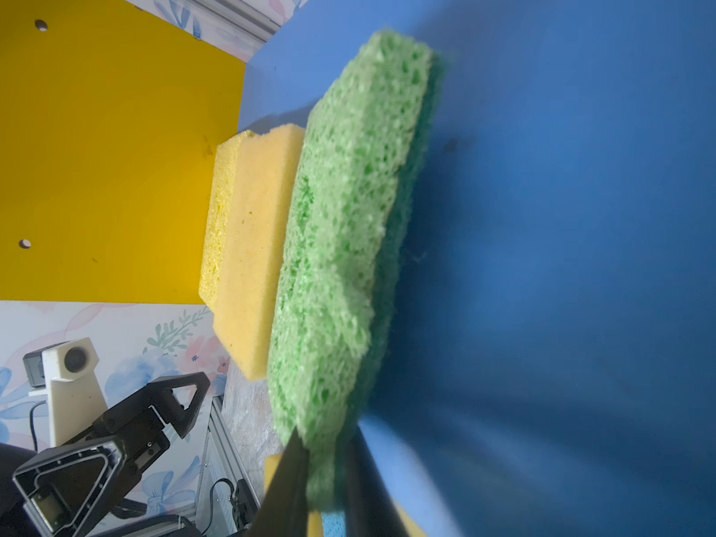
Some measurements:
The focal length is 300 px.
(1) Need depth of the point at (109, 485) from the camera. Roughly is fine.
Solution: Around 8 inches
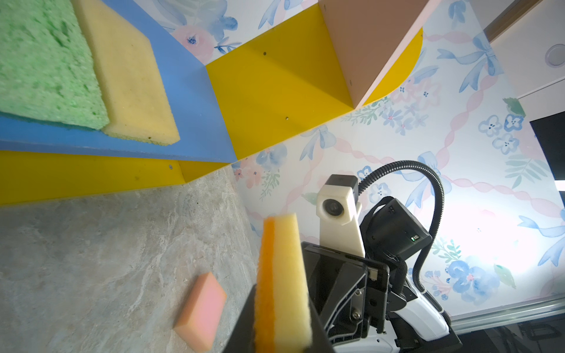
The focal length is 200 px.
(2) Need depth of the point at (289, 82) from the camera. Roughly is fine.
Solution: Around 15 inches
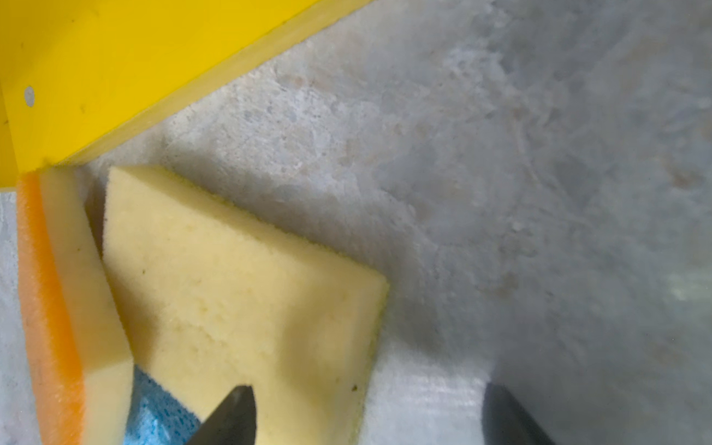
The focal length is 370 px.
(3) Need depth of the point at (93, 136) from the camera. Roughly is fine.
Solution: Around 6 inches
